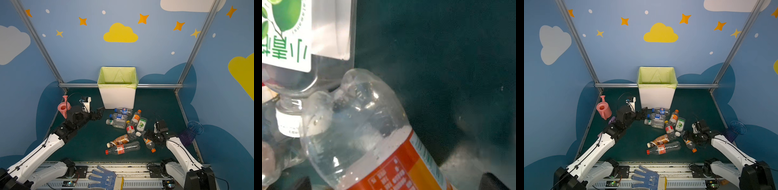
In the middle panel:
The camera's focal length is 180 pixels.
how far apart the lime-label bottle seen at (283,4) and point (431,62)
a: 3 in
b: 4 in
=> b
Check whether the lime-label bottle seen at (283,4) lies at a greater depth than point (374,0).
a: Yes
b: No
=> b
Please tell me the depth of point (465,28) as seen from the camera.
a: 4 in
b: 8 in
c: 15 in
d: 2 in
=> a
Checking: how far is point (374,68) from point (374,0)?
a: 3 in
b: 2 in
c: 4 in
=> b
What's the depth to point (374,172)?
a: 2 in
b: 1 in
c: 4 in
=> c
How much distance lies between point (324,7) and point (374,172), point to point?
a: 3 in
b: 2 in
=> a
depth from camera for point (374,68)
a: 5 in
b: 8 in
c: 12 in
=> a
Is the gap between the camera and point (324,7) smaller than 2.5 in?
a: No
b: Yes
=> a
